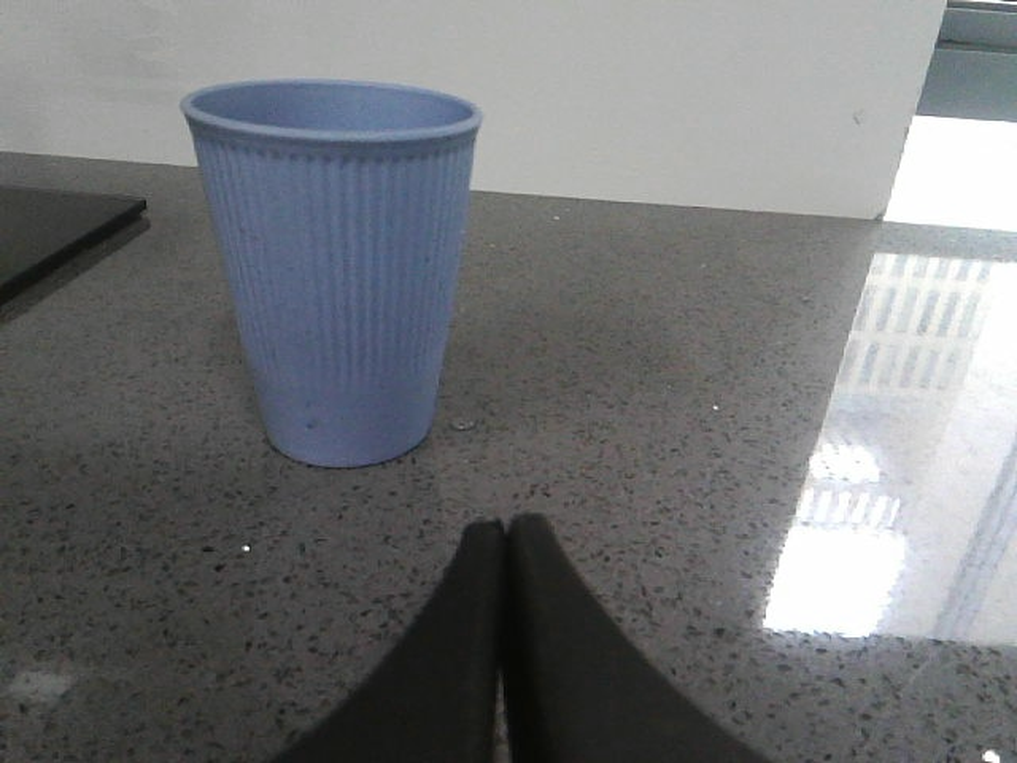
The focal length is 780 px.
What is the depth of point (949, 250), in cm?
48.5
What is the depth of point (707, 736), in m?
0.060
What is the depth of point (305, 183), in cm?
19.5
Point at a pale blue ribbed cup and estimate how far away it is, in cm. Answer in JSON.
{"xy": [337, 182], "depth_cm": 19.5}
